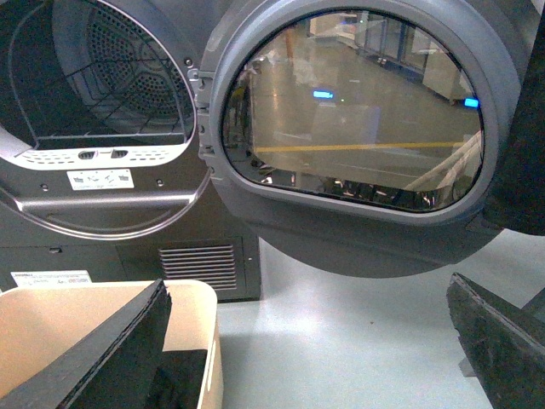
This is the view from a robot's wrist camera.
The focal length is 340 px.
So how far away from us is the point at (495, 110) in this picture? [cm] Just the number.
34.8
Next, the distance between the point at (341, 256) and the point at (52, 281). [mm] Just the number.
643
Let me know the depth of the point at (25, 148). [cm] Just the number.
66.8
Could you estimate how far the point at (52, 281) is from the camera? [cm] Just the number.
75.2
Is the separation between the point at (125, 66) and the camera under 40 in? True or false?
true
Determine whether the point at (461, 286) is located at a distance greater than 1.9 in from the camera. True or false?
true
